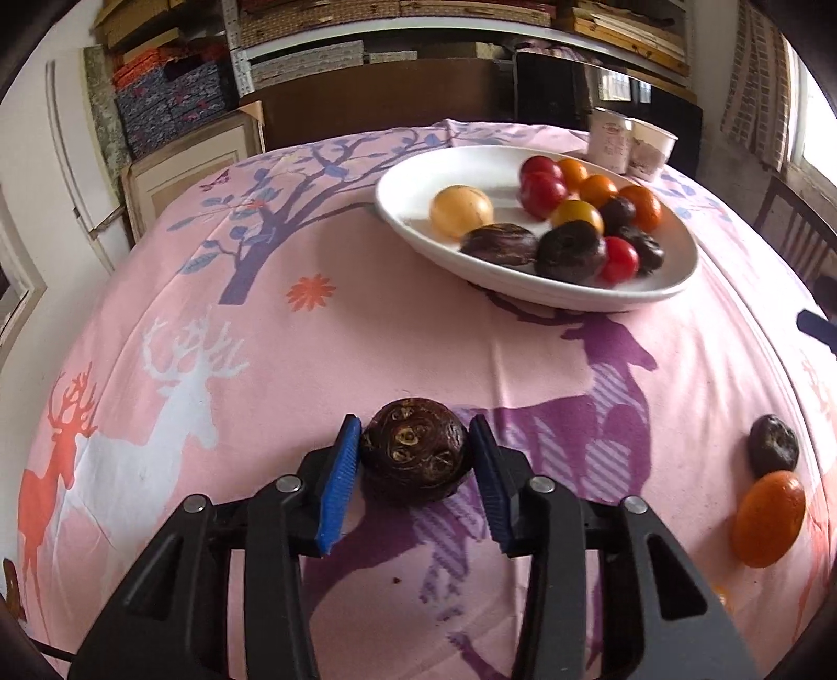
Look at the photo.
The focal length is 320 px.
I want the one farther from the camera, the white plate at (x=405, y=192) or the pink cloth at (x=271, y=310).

The white plate

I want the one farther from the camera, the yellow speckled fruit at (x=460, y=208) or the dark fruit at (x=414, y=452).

The yellow speckled fruit

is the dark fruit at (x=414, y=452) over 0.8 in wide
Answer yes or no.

Yes

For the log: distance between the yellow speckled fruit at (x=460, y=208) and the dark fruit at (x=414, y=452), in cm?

Approx. 15.4 cm

